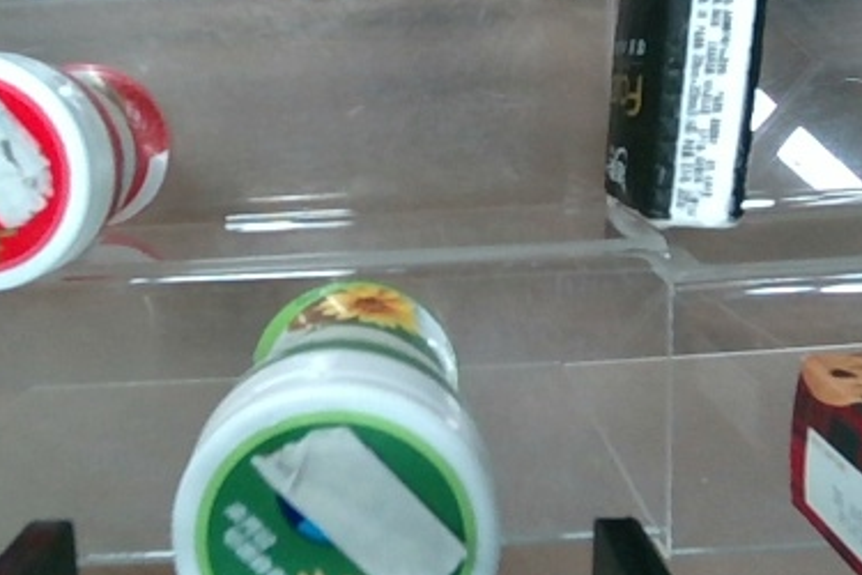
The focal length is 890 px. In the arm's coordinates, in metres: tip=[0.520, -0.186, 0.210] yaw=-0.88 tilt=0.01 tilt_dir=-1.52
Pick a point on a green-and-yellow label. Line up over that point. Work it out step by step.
Green-and-yellow label: at (336, 527)
Where the gripper would land: (338, 528)
Gap right in the image ≈ 0.000 m
Gap up in the image ≈ 0.006 m
Image right, in the arm's axes = (cos(yaw), sin(yaw)) = (cos(-0.88), sin(-0.88)) = (0.637, -0.771)
Image up, in the arm's axes = (-sin(yaw), cos(yaw)) = (0.771, 0.637)
Move = gap right · image right + gap up · image up = 0.000 · (0.637, -0.771) + 0.006 · (0.771, 0.637) = (0.005, 0.004) m
Goal = tip + move = (0.520, -0.186) + (0.005, 0.004) = (0.525, -0.182) m
Length of the move = √(0.005² + 0.004²) = 0.006 m
Already lined up (within 0.02 m)? 0.006 < 0.02, so yes
